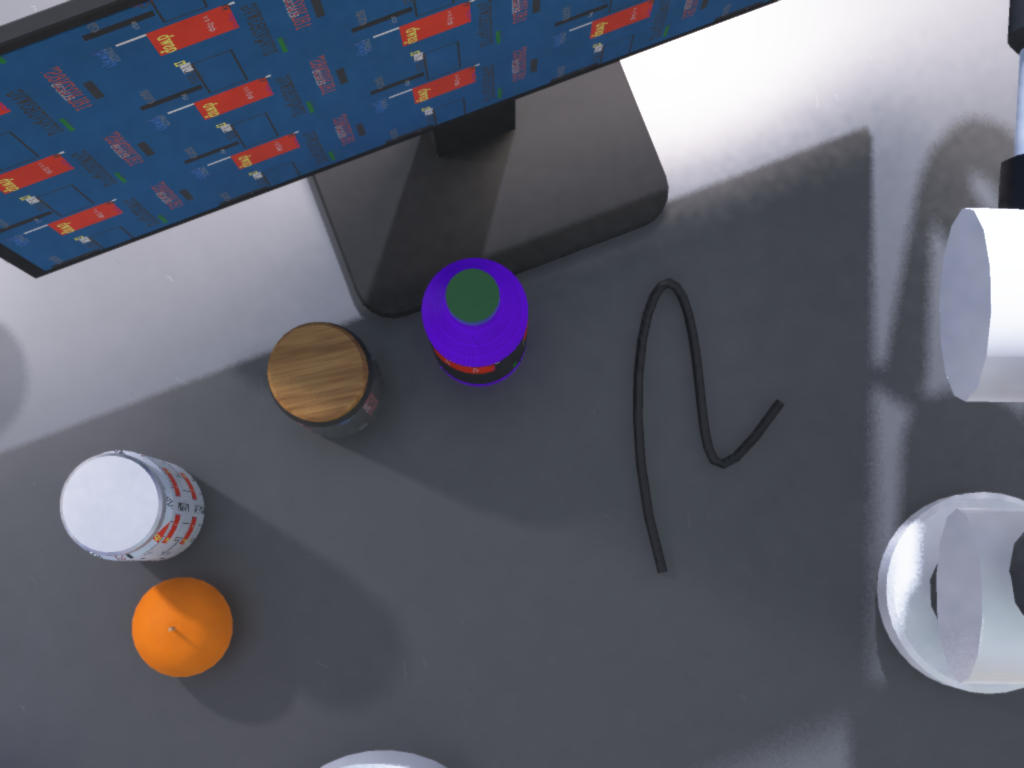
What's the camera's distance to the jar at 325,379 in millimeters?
Estimated at 994 millimetres.
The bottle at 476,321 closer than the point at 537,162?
Yes.
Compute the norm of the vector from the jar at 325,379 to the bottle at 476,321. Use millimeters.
That's roughly 120 millimetres.
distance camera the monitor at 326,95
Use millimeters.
860 millimetres, roughly.
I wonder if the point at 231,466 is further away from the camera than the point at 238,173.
Yes.
